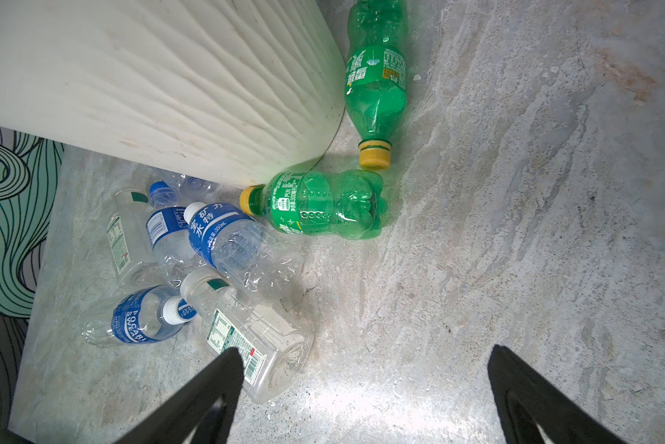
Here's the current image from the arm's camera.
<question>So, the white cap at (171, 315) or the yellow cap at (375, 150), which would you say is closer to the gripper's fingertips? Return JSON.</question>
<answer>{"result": "yellow cap"}</answer>
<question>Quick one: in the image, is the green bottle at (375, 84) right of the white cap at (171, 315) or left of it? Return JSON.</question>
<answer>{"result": "right"}</answer>
